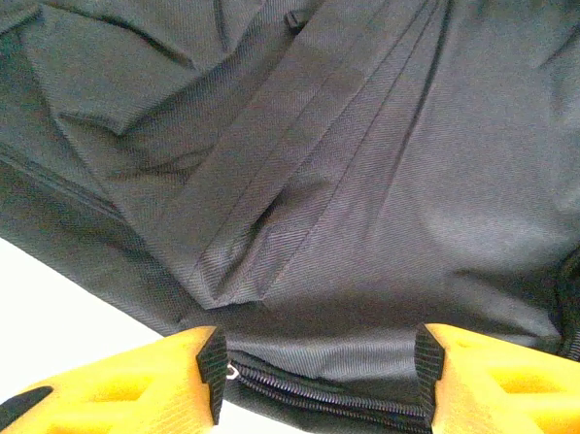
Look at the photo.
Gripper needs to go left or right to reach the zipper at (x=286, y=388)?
left
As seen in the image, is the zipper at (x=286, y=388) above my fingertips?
no
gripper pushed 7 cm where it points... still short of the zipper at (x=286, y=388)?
no
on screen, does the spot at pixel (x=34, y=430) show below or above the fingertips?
below
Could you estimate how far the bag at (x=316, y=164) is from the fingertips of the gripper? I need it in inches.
about 4.3 in
